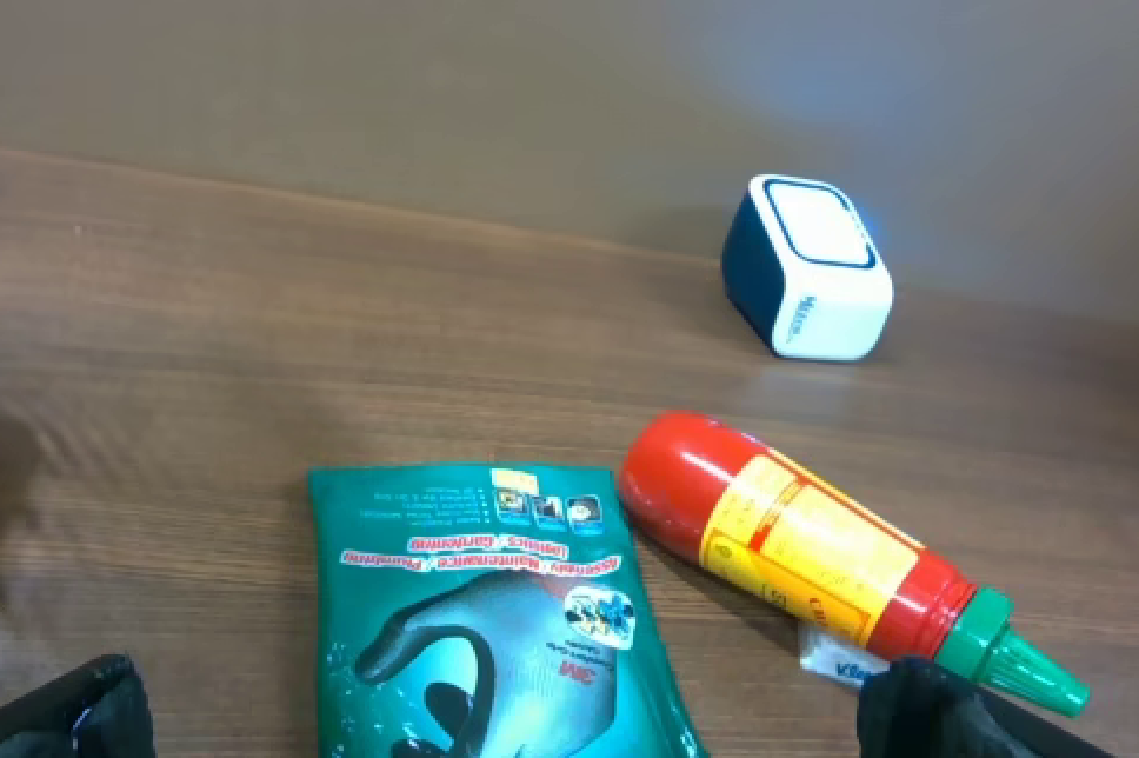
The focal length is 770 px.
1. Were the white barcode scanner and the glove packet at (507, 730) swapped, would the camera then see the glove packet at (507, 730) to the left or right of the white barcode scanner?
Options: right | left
right
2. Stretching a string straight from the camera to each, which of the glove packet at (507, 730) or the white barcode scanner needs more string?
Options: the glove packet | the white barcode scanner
the white barcode scanner
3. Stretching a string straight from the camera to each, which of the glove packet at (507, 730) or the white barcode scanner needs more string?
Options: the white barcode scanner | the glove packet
the white barcode scanner
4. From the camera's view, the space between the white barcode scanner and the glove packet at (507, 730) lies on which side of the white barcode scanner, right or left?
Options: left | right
left
